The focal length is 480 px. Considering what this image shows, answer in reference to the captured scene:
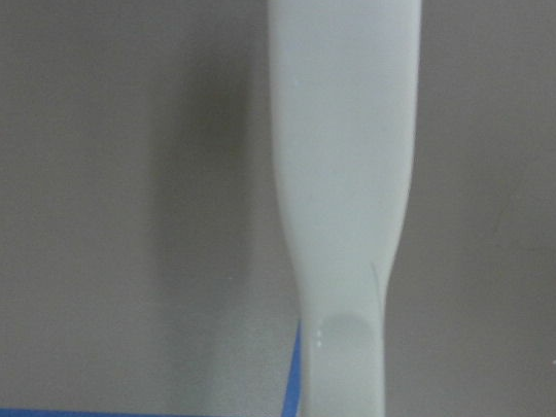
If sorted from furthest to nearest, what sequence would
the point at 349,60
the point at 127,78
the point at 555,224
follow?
the point at 555,224 > the point at 127,78 > the point at 349,60

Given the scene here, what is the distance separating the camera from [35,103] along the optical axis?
0.265 metres

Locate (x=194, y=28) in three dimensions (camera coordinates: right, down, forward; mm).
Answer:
(-47, -101, 266)

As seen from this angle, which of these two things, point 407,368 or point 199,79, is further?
point 407,368

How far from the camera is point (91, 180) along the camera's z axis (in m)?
0.278

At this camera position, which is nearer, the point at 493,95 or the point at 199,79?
the point at 199,79

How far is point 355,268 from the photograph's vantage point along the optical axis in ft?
0.424

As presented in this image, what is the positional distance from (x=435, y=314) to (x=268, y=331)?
11.6 cm

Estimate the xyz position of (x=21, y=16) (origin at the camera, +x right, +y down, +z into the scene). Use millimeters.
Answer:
(-136, -102, 255)

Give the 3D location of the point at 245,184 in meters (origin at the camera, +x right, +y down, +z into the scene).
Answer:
(-0.020, -0.015, 0.292)

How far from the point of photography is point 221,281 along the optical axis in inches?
11.91

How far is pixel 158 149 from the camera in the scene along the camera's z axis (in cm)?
27.9

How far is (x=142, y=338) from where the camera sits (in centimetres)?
30.3

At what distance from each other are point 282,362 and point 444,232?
0.139 m

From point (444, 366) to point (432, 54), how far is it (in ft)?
0.703

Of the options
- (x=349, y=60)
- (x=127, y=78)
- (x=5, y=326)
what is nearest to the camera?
(x=349, y=60)

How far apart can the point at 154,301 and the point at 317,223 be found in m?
0.198

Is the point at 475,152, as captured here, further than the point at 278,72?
Yes

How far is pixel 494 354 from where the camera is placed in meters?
0.341

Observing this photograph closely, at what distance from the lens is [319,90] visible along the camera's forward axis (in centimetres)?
12.6

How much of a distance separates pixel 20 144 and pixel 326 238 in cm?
21.5

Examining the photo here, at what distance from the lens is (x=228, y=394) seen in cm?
31.8
